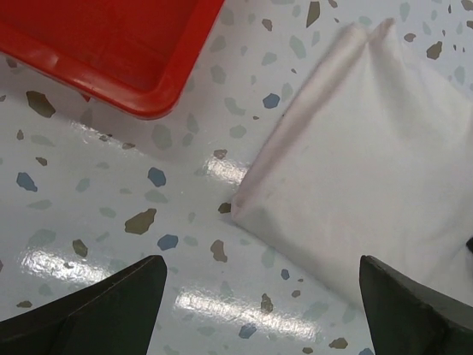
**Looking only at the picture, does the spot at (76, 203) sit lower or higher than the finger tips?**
higher

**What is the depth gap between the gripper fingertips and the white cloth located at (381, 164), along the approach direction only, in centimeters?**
14.3 centimeters

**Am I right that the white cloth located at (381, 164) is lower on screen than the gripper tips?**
no

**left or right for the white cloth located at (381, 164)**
right

